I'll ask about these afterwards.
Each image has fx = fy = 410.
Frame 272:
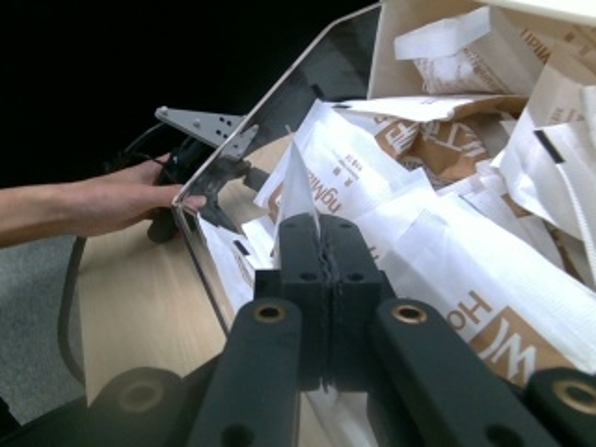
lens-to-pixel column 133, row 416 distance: 5.0 cm.
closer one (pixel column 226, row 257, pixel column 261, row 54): Pixel column 226, row 257.
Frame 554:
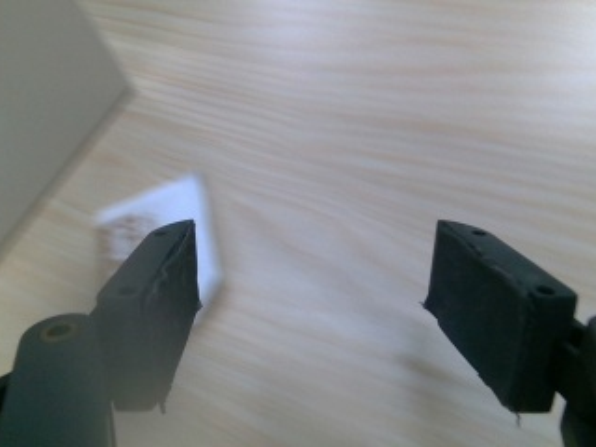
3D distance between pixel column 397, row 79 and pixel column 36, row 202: 17.9 cm.
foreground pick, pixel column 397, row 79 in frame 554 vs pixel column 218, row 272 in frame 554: Pixel column 218, row 272 in frame 554.
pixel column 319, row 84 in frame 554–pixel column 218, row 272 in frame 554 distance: 10.5 cm.
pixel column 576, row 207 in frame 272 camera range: 9.7 cm.
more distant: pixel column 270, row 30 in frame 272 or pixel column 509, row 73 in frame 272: Pixel column 270, row 30 in frame 272.
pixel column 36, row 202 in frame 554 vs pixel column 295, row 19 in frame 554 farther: Pixel column 295, row 19 in frame 554.
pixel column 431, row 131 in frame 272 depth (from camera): 13.5 cm.
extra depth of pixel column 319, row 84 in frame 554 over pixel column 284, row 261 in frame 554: 4.3 cm.
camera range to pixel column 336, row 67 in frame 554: 20.2 cm.
